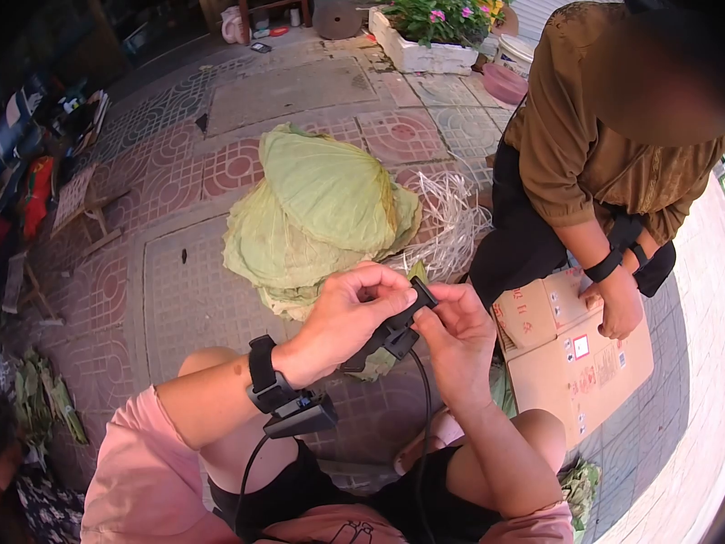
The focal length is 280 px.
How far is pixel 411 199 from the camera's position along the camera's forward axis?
820 mm

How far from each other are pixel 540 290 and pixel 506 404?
0.36 metres

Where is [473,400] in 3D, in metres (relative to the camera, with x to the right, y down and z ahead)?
(0.102, 0.115, 0.220)

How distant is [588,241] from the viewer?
30.2 centimetres

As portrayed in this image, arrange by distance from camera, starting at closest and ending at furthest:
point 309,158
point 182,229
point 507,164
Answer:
point 507,164
point 309,158
point 182,229

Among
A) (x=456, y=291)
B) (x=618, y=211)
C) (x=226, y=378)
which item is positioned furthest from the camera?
(x=618, y=211)

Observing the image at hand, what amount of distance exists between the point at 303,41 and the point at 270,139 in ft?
4.18

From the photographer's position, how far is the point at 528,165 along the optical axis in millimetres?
325

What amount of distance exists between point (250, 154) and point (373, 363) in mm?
868

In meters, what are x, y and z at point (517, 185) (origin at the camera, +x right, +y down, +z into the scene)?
(0.266, -0.151, 0.411)

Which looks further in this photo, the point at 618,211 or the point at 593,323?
the point at 593,323

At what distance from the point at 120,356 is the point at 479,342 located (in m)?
1.17

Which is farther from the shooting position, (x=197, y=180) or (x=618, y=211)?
(x=197, y=180)

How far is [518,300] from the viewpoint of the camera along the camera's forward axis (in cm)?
50.7

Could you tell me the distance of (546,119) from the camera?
269mm

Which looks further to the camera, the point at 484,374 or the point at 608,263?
the point at 608,263

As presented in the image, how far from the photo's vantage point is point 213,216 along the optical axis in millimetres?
875

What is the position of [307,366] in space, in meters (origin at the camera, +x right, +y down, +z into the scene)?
(-0.044, 0.075, 0.211)

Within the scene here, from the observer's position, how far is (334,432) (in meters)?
0.66

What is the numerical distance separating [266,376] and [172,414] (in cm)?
10.3

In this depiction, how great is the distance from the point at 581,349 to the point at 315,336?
60.7cm

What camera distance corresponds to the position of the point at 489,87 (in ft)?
3.97

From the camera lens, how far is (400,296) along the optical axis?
24.9cm
